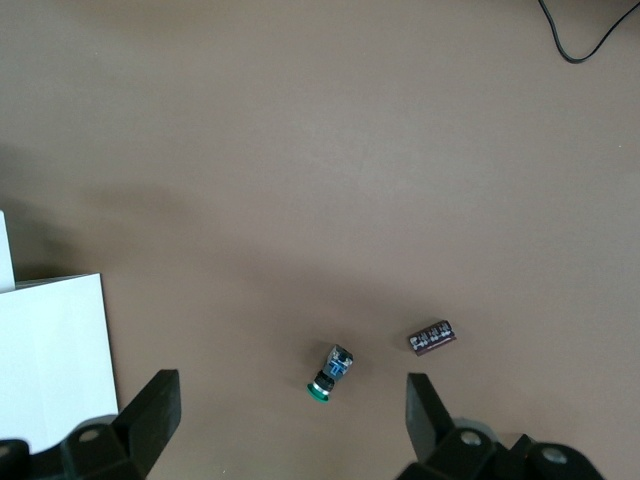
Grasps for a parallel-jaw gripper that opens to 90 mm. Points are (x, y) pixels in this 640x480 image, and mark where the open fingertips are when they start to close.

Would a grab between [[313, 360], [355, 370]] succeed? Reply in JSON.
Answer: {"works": true}

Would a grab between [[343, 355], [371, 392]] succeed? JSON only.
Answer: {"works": false, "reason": "finger_hits_object"}

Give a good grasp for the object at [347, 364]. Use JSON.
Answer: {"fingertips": [[316, 361], [344, 379]]}

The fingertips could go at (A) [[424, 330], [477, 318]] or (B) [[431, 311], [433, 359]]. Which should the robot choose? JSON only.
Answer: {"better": "B", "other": "finger_hits_object"}

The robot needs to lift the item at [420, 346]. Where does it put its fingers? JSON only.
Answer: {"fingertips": [[424, 321], [438, 350]]}

